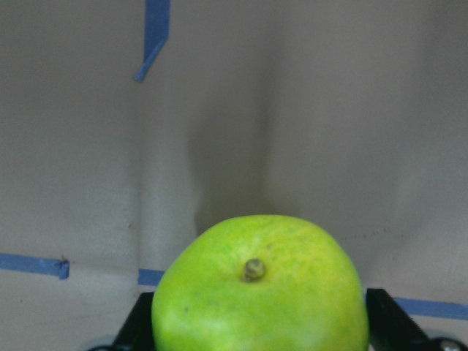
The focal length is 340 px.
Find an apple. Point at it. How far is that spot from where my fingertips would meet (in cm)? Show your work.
Where the fingertips would meet: pixel (260, 298), depth: about 16.0 cm
Apple: pixel (259, 292), depth: about 12.0 cm
Ahead = object depth - fingertip depth = 12.0 - 16.0 = -4.0 cm
Right of the fingertips: about -0.3 cm
Down from the fingertips: about -1.6 cm
Distance = sqrt(ahead^2 + right^2 + down^2) = sqrt((-4.0)^2 + (-0.3)^2 + (-1.6)^2) = 4.3 cm
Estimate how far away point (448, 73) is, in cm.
13.9
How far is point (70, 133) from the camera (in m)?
0.153
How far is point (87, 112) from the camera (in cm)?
15.0
